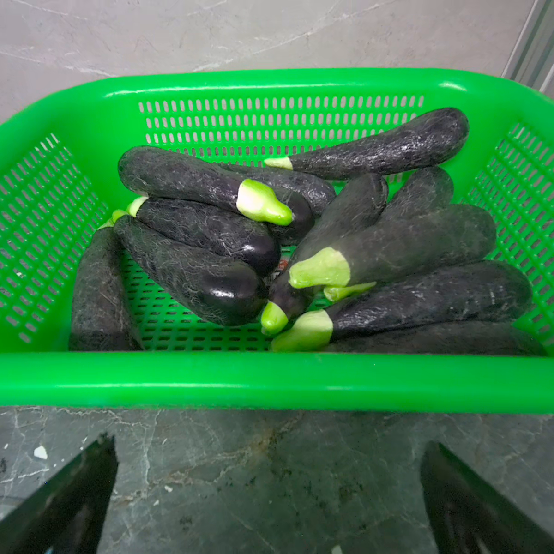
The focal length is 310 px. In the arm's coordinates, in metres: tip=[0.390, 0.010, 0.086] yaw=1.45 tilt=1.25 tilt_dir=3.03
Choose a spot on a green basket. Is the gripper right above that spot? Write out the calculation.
Green basket: pixel (276, 384)
Where the gripper would land: (275, 510)
Error right in the picture ≈ 0.001 m
Error up in the picture ≈ 0.011 m
Picture right, in the arm's axes = (cos(yaw), sin(yaw)) = (cos(1.45), sin(1.45)) = (0.121, 0.993)
Picture up, in the arm's axes = (-sin(yaw), cos(yaw)) = (-0.993, 0.121)
Move = error right × picture right + error up × picture up = 0.001 × (0.121, 0.993) + 0.011 × (-0.993, 0.121) = (-0.011, 0.002) m
New position = tip + move = (0.390, 0.010) + (-0.011, 0.002) = (0.379, 0.012) m
Distance to move = √((-0.011)² + 0.002²) = 0.011 m
Lined up (within 0.02 m)? 0.011 < 0.02, so yes
